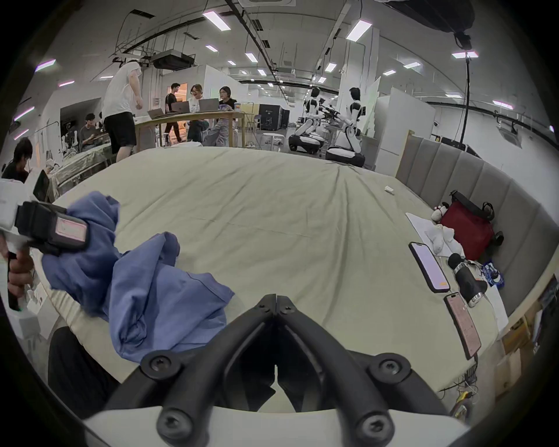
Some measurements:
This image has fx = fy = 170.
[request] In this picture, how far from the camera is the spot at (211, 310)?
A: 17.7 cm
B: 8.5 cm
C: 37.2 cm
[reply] A
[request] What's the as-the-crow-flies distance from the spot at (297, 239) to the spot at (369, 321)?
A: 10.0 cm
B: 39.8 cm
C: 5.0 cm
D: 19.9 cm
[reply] D
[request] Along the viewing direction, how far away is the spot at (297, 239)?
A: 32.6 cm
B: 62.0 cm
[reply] A
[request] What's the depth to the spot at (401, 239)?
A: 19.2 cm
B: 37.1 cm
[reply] B
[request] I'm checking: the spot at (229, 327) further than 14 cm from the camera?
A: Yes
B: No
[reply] B
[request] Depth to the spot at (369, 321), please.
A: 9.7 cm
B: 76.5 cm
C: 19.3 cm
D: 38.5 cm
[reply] C
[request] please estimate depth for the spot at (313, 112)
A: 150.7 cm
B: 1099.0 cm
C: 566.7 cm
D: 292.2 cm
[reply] D
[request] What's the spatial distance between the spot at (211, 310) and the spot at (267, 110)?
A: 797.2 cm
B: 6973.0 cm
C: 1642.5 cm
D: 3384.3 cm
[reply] A
